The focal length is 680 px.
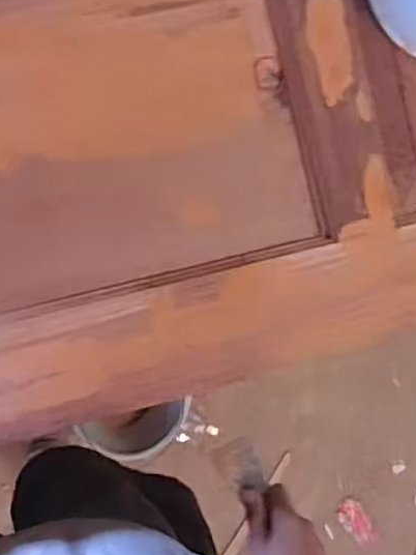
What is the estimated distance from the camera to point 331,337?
2.101 feet

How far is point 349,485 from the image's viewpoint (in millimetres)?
1576

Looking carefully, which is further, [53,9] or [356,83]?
[356,83]

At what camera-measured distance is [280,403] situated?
1.51 m

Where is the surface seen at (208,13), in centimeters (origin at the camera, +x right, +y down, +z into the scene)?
(-0.3, -22.9, 62.6)

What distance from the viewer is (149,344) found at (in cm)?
59.3

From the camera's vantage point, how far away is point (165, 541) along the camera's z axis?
624mm

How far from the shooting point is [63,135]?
1.945ft

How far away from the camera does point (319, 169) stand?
2.112 ft

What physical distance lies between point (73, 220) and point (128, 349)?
0.404 ft

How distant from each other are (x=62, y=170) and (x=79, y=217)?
0.142ft

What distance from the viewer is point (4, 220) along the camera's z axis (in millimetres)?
580

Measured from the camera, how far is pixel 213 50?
624 millimetres

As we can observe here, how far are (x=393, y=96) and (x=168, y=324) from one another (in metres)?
0.30

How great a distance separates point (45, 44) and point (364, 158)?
301 mm

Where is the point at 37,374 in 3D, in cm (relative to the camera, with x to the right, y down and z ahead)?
(-14.8, 8.4, 57.2)

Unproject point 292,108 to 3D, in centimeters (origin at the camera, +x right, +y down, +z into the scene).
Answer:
(7.4, -15.2, 64.8)

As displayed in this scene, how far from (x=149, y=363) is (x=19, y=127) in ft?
0.76

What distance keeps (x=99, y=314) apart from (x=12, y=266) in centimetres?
8.6
